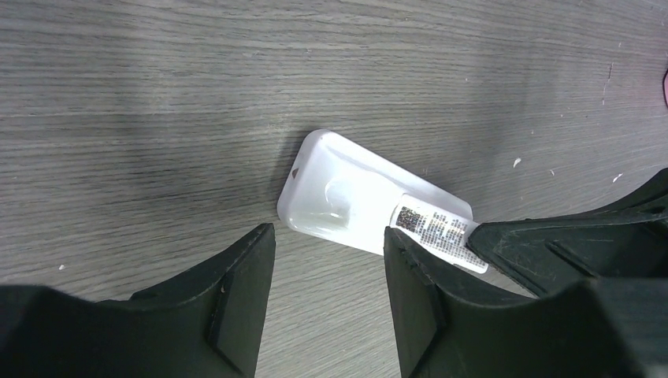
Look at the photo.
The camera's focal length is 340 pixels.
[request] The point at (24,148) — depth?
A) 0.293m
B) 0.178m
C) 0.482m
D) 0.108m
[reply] D)
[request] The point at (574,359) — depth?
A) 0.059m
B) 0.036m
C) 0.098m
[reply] B)
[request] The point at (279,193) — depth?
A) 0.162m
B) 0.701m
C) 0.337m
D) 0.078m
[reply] A)
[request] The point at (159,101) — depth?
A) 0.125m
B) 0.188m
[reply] A)
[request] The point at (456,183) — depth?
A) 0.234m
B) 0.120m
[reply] A)
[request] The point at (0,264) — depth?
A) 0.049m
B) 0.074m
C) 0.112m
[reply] C)
